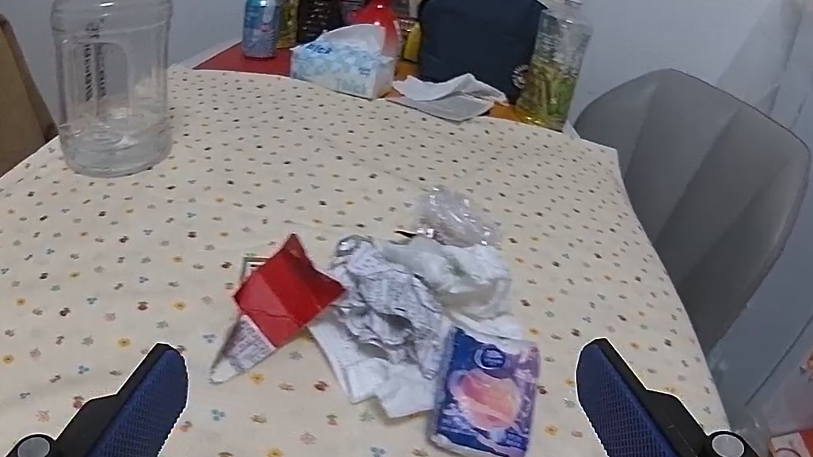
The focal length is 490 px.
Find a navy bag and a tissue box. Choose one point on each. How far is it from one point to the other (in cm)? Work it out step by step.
Navy bag: at (484, 32), depth ≈ 76.6 cm
Tissue box: at (345, 64), depth ≈ 67.8 cm
Difference across the image ≈ 24.0 cm
Depth difference = 76.6 - 67.8 = 8.8 cm
Total distance = √(difference across the image² + depth difference²) = √(24.0² + 8.8²) = 25.6 cm
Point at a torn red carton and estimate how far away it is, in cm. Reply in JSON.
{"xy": [286, 298], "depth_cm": 29.3}
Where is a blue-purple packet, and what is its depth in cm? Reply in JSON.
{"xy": [488, 401], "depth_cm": 24.4}
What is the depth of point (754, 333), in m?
0.999
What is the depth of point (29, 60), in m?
1.218
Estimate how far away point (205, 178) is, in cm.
44.2
